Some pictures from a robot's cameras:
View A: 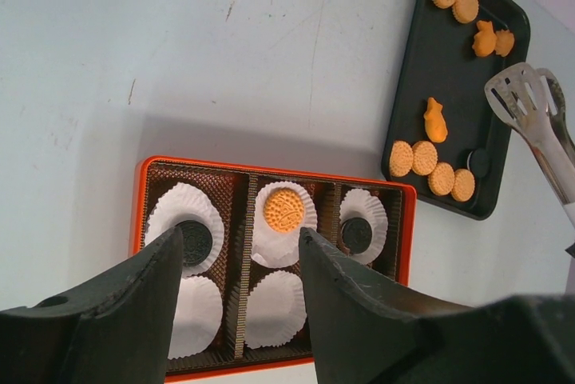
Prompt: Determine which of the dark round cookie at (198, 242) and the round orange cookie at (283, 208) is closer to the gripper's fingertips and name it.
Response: The dark round cookie

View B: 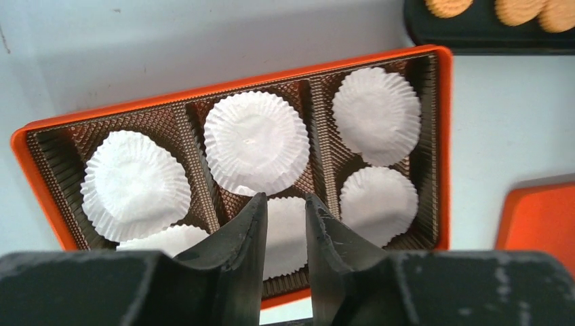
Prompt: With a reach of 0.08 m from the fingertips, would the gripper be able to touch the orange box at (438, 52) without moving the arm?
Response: Nope

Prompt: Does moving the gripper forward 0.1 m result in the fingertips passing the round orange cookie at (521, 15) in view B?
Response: Nope

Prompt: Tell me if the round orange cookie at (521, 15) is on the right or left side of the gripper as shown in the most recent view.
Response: Right

